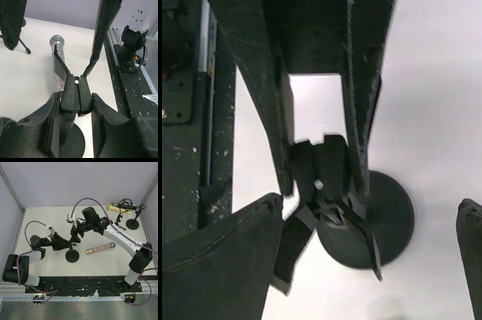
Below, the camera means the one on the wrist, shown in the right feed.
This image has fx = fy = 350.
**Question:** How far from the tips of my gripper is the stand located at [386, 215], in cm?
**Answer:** About 22.8 centimetres straight-line.

